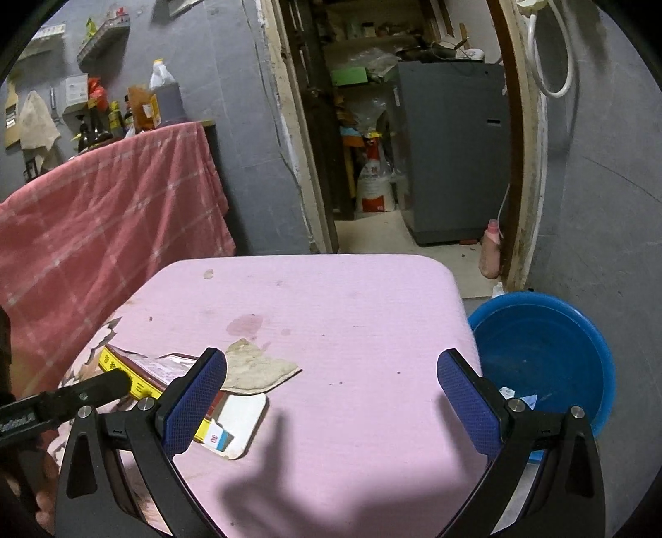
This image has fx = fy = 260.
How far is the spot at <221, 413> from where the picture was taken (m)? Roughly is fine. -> 0.15
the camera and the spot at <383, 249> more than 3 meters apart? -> No.
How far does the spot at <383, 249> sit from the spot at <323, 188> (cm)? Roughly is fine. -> 54
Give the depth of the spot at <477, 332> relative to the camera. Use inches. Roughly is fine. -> 13
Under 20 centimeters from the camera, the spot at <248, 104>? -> No.
